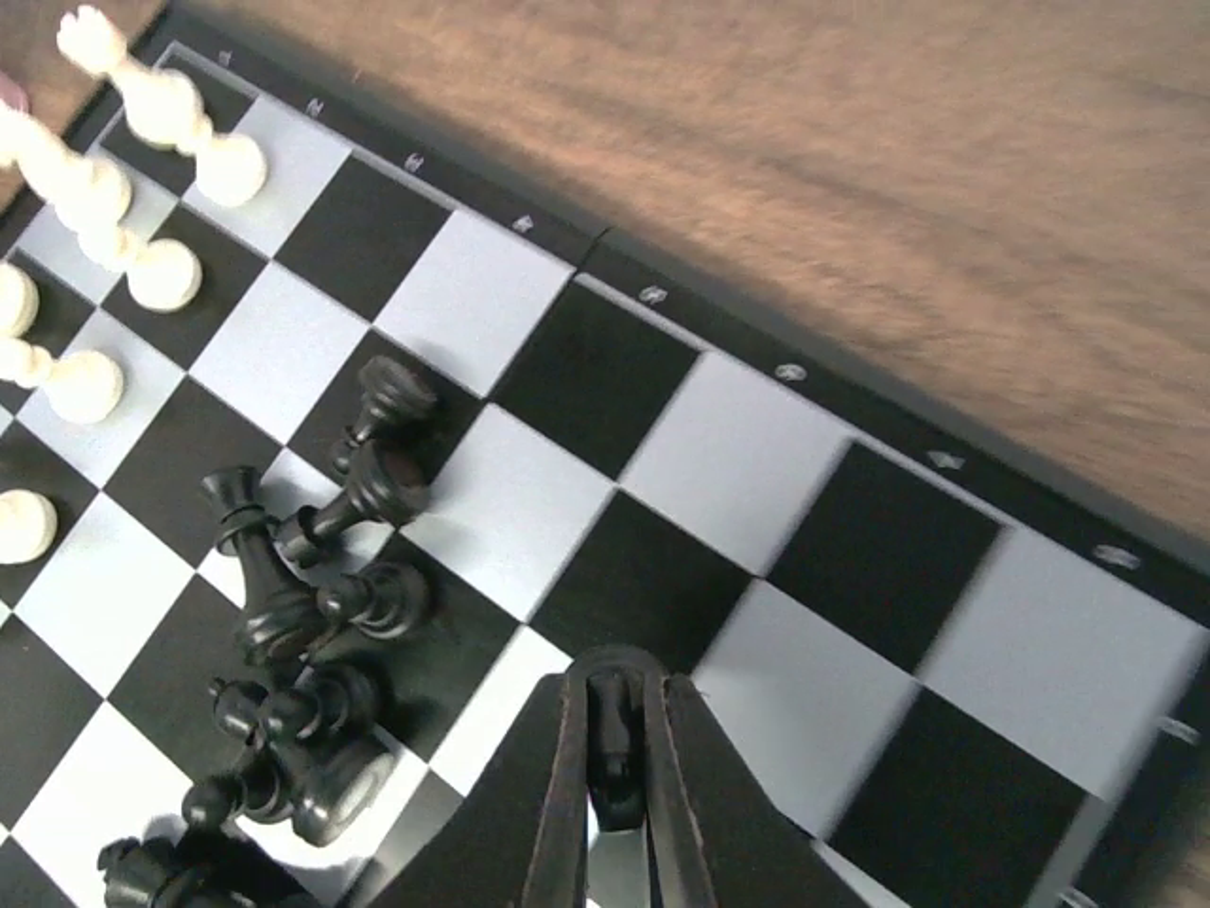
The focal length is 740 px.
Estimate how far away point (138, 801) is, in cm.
14.5
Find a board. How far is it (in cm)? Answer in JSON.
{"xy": [938, 638], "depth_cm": 12.6}
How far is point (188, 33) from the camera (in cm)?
18.7
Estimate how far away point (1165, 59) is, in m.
0.158
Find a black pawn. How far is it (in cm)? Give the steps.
Position in the image: (384, 490)
Endpoints: (302, 567), (409, 460)
Apparent size = √((409 - 302)² + (567 - 460)²) = 151 px
Actual size ≈ 2.9 cm
Depth = focal length × actual size / apparent size = 740 × 2.9 / 151 = 14.2 cm
